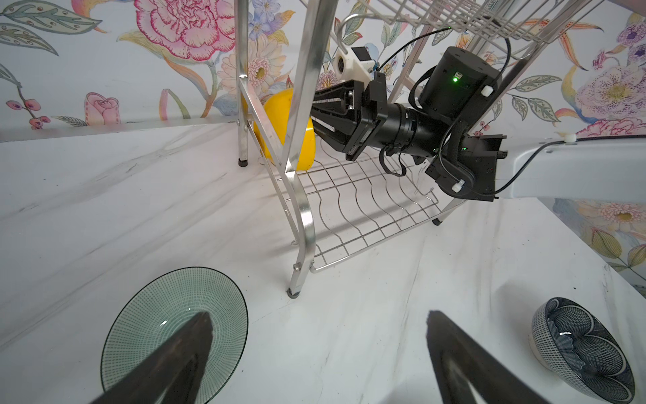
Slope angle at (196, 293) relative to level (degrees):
55
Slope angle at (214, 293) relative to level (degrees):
58
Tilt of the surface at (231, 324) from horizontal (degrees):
57
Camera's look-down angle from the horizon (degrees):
51
